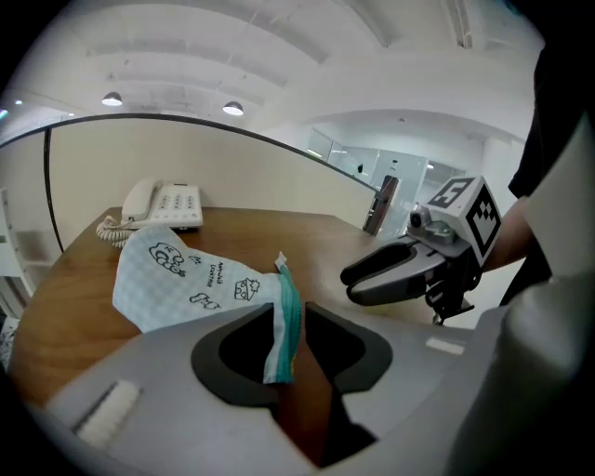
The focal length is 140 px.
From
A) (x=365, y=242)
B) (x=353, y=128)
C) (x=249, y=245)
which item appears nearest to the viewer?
(x=249, y=245)

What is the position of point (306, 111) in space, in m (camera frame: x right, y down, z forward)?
(0.274, -3.048, 2.758)

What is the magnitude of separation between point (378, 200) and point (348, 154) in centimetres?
339.2

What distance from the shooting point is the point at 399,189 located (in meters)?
2.924

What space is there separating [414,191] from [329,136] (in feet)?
9.154

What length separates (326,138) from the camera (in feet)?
12.228

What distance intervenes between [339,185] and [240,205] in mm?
563

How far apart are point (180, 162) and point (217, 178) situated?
0.395ft

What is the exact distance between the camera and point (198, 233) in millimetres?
264

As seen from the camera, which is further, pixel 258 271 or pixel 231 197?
pixel 231 197

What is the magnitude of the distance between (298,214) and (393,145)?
3.992 metres

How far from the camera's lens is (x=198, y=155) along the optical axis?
1.090 feet

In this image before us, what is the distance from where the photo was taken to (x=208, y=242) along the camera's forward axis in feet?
0.817

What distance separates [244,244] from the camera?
0.281 meters

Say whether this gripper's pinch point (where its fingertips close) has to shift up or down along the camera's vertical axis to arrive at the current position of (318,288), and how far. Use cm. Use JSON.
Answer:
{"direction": "down", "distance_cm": 3.1}

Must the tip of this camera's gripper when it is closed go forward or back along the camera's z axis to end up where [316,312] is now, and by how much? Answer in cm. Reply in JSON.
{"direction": "back", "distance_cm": 2.4}

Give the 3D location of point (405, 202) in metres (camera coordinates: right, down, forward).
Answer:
(2.678, -0.810, 2.837)

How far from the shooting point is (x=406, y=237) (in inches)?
6.32

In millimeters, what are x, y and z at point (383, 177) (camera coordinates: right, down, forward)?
(2339, -1553, 3203)

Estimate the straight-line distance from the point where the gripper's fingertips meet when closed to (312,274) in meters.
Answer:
0.138

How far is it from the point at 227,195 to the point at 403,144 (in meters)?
4.139

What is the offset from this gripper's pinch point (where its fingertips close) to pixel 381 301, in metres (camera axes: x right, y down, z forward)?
(0.078, 0.013, 0.009)

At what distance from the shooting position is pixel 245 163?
1.405 ft

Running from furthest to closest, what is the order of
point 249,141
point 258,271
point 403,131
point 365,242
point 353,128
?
point 353,128 → point 403,131 → point 365,242 → point 249,141 → point 258,271

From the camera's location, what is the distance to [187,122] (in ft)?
0.880

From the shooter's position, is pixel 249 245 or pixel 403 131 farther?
pixel 403 131

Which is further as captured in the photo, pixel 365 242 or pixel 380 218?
pixel 380 218
